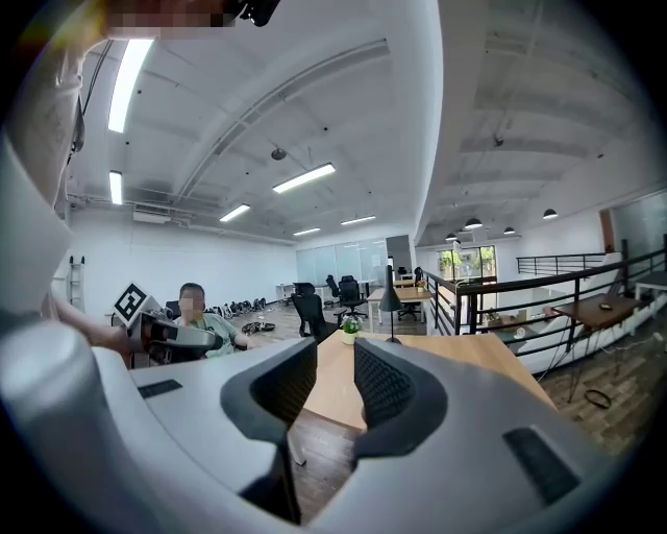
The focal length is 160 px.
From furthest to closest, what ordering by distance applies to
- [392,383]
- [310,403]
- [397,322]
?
[397,322] → [310,403] → [392,383]

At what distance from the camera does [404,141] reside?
8.028ft

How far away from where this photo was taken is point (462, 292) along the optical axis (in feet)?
3.834

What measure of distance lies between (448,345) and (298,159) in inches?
147.52

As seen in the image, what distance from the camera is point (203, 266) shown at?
3.959m

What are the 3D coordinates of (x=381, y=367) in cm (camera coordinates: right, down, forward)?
(2.5, 5.6, 7.3)

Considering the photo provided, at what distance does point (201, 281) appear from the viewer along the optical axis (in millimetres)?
3841

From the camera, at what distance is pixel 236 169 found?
280.7cm

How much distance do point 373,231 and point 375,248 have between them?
0.692m

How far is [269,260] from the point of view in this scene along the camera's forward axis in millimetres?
6129

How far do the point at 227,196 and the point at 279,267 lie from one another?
3509 mm

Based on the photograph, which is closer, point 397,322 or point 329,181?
point 397,322

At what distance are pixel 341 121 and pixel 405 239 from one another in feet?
15.151

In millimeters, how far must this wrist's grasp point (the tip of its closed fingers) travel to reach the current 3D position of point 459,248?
1616

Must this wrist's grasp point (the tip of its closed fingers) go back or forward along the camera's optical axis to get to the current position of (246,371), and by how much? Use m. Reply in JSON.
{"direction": "back", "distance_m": 0.060}

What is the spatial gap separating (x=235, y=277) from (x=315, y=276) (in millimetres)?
3109

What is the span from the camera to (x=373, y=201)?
5.387 m

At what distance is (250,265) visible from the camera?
17.735 feet

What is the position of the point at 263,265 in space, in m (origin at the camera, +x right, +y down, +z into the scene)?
(-2.840, 0.105, 5.847)

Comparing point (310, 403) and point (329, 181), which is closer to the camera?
point (310, 403)

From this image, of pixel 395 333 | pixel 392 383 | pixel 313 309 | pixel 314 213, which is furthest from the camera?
pixel 314 213

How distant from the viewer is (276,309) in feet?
17.380

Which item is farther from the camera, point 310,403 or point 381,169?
point 381,169

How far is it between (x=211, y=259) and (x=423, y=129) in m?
5.849

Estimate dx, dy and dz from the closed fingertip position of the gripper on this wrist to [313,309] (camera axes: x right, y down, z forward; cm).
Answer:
(-25.9, 51.3, 174.1)

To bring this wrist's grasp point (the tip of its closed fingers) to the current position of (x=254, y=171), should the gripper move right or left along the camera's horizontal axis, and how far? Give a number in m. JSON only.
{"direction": "left", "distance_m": 1.833}

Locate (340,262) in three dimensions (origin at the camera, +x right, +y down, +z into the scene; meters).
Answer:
(0.210, -0.019, 6.257)
